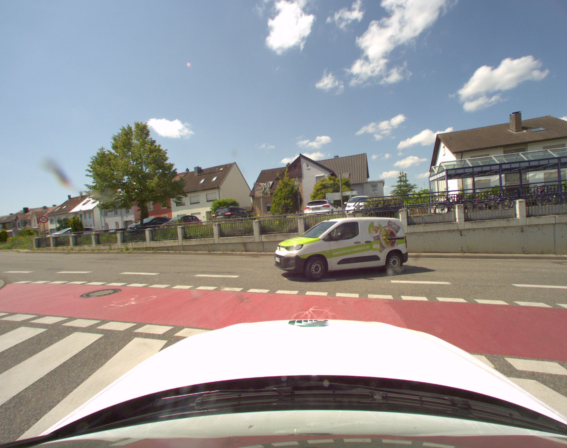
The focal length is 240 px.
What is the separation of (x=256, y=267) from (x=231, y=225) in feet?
19.3

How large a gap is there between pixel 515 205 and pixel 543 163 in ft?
14.3

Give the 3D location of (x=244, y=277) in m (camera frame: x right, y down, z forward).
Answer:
(-1.14, 1.60, 7.53)

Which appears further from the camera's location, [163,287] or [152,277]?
[152,277]

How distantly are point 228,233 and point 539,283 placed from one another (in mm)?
13119

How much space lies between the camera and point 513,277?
21.0ft

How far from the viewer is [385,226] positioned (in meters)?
7.67

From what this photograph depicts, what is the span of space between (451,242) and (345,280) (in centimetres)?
769

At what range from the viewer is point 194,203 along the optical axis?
143 ft

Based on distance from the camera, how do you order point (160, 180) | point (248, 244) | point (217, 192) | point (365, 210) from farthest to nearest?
point (217, 192), point (160, 180), point (248, 244), point (365, 210)

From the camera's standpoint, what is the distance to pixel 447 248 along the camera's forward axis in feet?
36.2

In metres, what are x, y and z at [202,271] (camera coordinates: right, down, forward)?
(-2.77, 1.65, 8.75)

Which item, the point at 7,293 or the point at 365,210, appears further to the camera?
the point at 365,210

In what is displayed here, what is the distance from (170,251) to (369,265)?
12682 millimetres

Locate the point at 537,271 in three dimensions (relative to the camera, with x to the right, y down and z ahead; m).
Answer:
(8.34, 1.54, 7.24)

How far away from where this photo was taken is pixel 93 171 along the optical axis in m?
17.4

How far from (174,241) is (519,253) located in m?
18.2

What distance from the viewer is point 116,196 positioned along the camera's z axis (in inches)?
744

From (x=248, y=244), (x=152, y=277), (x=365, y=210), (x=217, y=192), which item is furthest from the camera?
(x=217, y=192)

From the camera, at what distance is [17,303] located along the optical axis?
5724 millimetres

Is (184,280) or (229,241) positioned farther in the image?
(229,241)

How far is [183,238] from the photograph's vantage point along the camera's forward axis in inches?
610

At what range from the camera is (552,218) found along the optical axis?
32.1ft
